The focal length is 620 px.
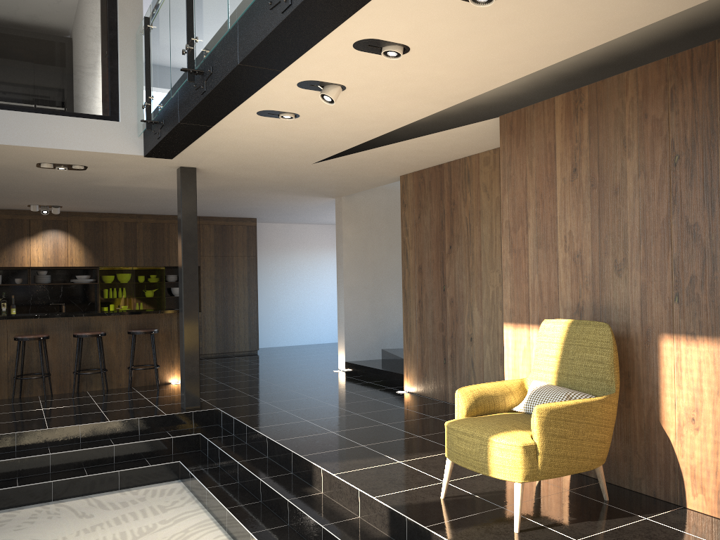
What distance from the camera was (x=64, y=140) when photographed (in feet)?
19.5

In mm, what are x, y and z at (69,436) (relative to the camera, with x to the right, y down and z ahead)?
(-2882, 1564, 6180)

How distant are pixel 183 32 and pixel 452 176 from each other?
333cm

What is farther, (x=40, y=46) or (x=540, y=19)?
(x=40, y=46)

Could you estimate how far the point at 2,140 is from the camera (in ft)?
18.7

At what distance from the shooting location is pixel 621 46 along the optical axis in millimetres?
4418

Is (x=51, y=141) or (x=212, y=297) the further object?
(x=212, y=297)

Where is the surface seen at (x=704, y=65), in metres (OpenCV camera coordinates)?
(1.96, -1.22, 3.55)

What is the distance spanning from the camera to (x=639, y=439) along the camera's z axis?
395cm

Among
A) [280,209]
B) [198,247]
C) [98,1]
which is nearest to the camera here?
[280,209]

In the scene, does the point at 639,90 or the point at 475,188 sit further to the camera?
the point at 475,188

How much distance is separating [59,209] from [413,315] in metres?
6.24

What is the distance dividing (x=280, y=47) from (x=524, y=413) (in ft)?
8.78

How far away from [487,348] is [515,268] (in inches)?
67.6

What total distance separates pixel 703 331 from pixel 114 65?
18.7 ft

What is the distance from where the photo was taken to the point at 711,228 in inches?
139

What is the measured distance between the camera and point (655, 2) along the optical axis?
3.00 metres

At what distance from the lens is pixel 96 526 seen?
4992 millimetres

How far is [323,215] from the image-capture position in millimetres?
12222

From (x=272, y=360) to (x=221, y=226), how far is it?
288 centimetres

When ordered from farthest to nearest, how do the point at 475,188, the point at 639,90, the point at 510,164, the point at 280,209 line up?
the point at 280,209 > the point at 475,188 > the point at 510,164 > the point at 639,90

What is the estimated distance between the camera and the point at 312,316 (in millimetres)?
14004

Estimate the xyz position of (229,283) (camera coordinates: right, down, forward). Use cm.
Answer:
(-255, 10, 1217)
